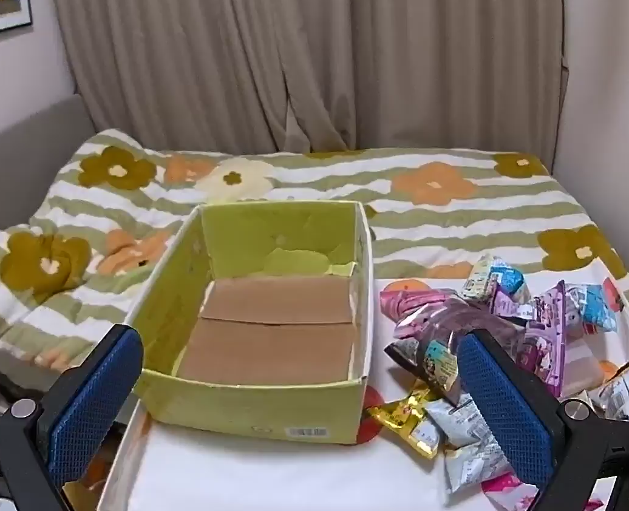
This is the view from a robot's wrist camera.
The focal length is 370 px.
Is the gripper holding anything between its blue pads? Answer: No, nothing is held
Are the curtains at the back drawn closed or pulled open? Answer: The curtains are drawn closed.
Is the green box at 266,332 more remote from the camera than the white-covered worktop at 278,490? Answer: Yes
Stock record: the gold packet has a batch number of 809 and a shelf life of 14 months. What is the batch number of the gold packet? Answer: 809
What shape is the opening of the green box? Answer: Roughly rectangular
